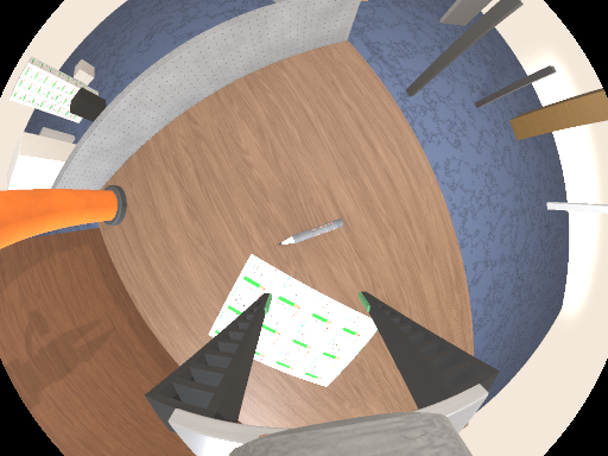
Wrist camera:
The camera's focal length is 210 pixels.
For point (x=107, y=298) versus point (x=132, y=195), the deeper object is point (x=107, y=298).
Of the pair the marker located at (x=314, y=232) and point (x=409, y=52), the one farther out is point (x=409, y=52).
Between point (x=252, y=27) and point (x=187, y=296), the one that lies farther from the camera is point (x=187, y=296).
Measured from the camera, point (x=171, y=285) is 347 mm away.
